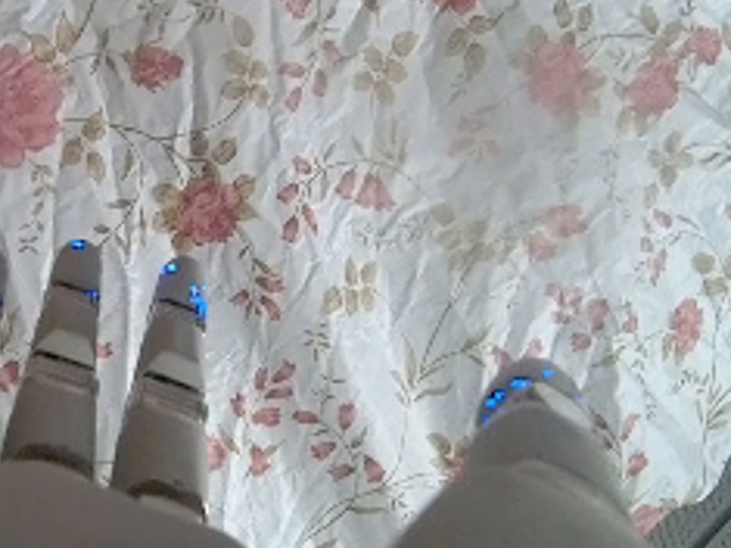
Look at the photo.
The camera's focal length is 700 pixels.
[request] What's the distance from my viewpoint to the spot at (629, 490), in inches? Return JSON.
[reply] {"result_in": 29.9}
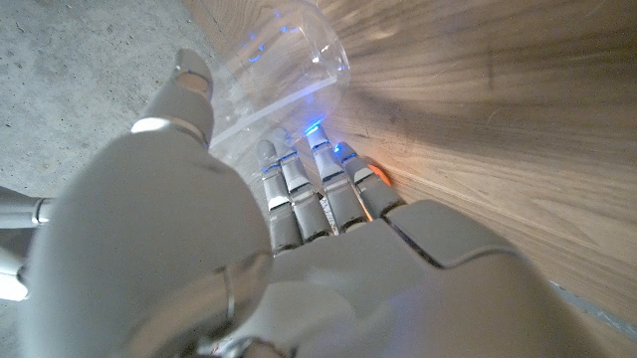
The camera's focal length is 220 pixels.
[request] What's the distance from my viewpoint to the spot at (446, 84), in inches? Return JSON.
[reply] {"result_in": 5.9}
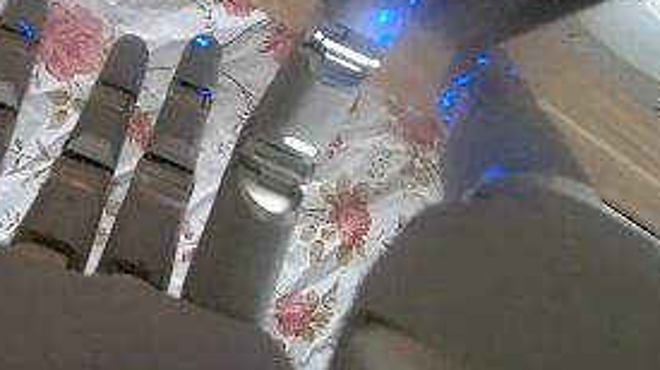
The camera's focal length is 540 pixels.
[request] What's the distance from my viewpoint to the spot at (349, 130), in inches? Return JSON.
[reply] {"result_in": 26.9}
